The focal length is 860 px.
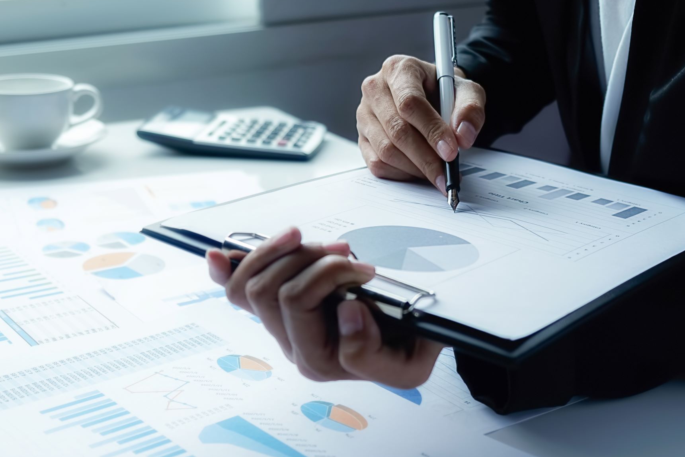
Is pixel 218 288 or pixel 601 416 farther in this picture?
pixel 218 288

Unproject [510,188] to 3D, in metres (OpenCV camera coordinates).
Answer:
(0.13, -0.03, 0.70)

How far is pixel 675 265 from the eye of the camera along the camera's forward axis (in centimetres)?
53

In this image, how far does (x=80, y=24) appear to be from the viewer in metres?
1.40

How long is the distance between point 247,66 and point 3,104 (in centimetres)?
56

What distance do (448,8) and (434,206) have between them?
111cm

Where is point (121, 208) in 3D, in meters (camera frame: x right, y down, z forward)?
(-0.23, -0.02, 0.91)

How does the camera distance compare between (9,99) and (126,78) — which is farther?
(126,78)

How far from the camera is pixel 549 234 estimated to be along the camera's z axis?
583mm

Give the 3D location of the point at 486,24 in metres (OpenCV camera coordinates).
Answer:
(0.18, -0.25, 1.05)

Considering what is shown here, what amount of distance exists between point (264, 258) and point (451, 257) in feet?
0.39

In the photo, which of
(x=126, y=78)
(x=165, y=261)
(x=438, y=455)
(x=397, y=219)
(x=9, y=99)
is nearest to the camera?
(x=438, y=455)

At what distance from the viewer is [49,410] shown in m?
0.53

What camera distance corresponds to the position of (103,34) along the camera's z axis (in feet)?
4.66

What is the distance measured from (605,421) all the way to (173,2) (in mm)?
1149

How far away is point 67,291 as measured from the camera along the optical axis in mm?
715

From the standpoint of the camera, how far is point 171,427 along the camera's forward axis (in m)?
0.52

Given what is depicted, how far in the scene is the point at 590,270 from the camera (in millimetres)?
515

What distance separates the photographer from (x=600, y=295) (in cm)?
48

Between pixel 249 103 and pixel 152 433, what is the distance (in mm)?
1063

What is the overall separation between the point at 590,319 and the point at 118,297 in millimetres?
399

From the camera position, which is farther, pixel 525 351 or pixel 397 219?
pixel 397 219

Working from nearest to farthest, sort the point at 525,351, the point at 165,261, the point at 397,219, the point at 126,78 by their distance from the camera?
the point at 525,351 < the point at 397,219 < the point at 165,261 < the point at 126,78
